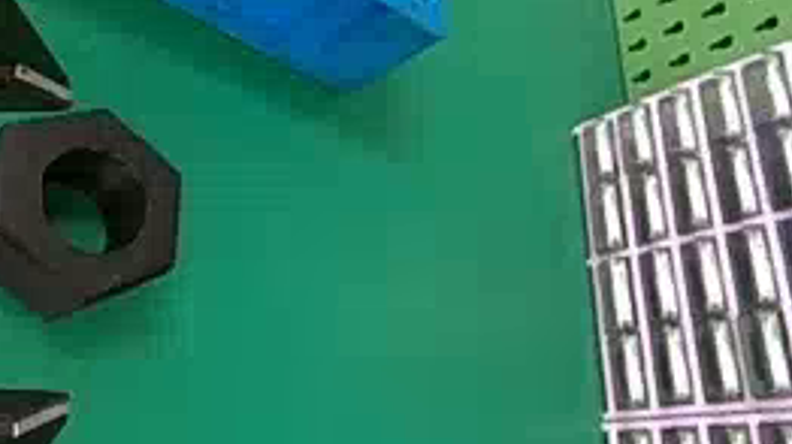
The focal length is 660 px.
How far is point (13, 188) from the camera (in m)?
0.271
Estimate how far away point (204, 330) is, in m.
0.374
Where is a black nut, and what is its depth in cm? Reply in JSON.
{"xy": [74, 149], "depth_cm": 30.1}
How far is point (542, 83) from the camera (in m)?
0.730
